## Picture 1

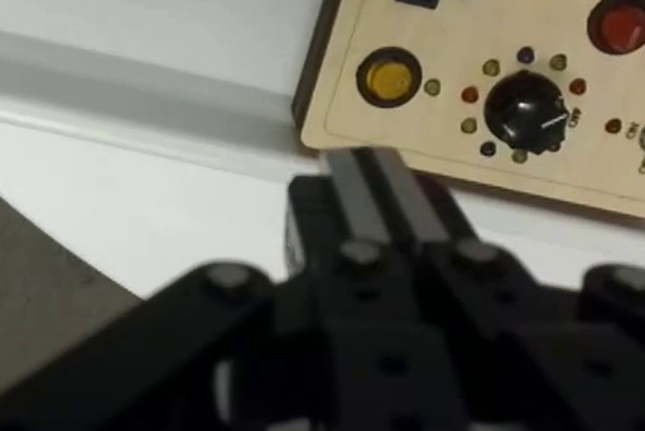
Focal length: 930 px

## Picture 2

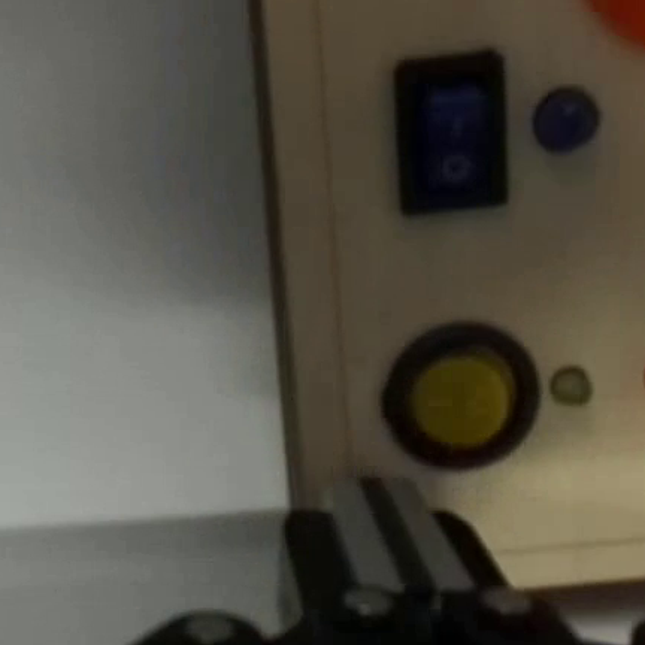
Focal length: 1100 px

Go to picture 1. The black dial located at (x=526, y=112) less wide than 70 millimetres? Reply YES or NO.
YES
